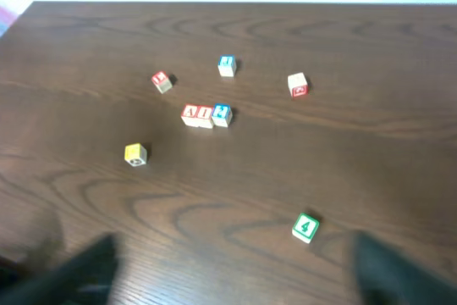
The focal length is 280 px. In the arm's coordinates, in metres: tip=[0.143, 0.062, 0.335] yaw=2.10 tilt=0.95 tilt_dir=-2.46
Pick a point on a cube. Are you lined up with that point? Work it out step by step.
Cube: pixel (305, 225)
Where the gripper would land if it went straight down: (280, 291)
Offset right in the image ≈ 0.044 m
Offset up in the image ≈ 0.085 m
Image right, in the arm's axes = (cos(yaw), sin(yaw)) = (cos(2.10), sin(2.10)) = (-0.505, 0.863)
Image up, in the arm's axes = (-sin(yaw), cos(yaw)) = (-0.863, -0.505)
Move = offset right × image right + offset up × image up = 0.044 × (-0.505, 0.863) + 0.085 × (-0.863, -0.505) = (-0.096, -0.005) m
Target = tip + move = (0.143, 0.062) + (-0.096, -0.005) = (0.047, 0.057) m
Length of the move = √((-0.096)² + (-0.005)²) = 0.096 m
Lined up (within 0.02 m)? 0.096 ≥ 0.02, so no
